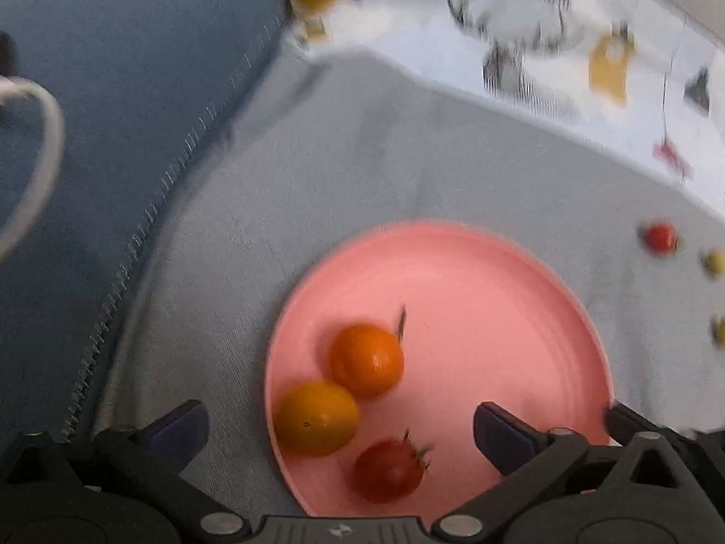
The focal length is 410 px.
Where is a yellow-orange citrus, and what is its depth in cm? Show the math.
Pixel: (318, 418)
Edge pixels: (272, 418), (359, 418)
Size in the image = 359 - 272 = 87 px
Real size ≈ 4.0 cm
Distance = focal length · real size / size in the image = 410 · 4.0 / 87 = 18.9 cm
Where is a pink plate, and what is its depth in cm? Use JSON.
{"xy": [508, 291], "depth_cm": 24.4}
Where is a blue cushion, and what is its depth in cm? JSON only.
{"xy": [81, 170], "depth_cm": 14.1}
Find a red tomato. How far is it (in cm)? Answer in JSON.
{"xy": [389, 470], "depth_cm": 17.6}
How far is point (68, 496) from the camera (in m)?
0.057
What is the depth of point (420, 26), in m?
0.394
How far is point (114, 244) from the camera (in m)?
0.181
